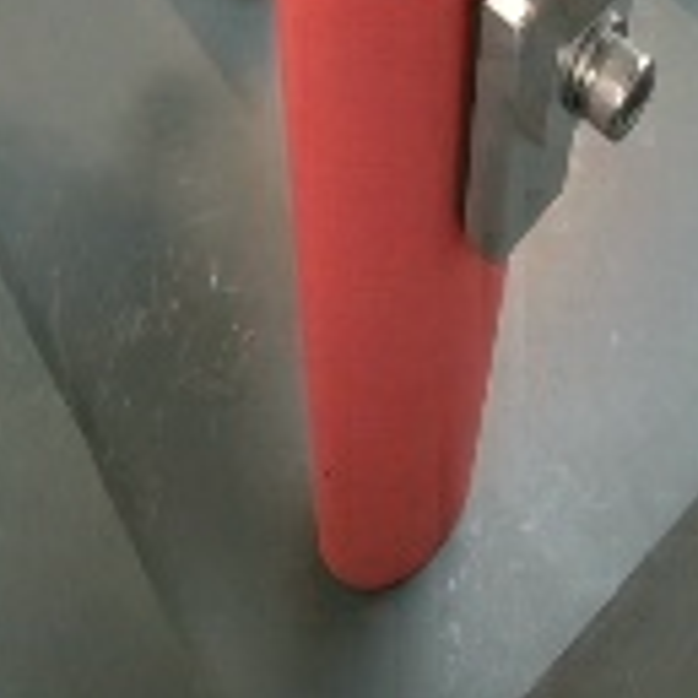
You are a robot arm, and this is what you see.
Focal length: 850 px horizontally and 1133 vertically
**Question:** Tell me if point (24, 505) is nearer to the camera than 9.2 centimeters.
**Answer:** no

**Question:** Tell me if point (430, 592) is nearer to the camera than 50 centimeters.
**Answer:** yes

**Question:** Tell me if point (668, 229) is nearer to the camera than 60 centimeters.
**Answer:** yes

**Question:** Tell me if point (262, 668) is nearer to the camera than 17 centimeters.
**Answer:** no

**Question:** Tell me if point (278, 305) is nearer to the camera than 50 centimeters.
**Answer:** yes

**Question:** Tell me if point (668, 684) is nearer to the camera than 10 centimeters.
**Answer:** no

